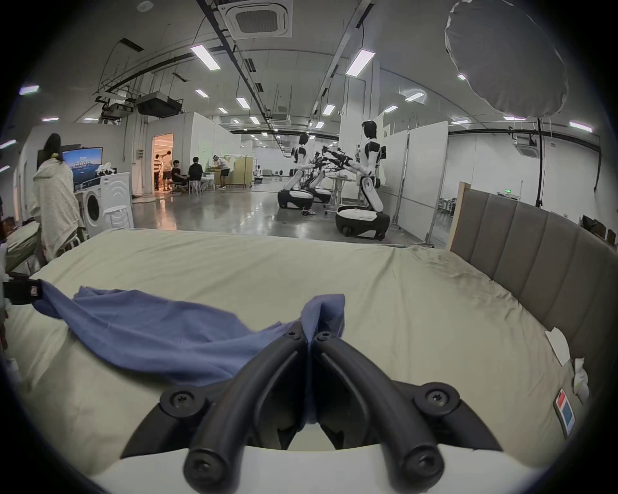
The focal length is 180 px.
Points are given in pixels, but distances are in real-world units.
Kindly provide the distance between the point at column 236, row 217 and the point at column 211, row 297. approx. 2.85 m
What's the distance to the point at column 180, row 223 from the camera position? approx. 2.51 m
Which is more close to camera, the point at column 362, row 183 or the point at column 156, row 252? the point at column 156, row 252
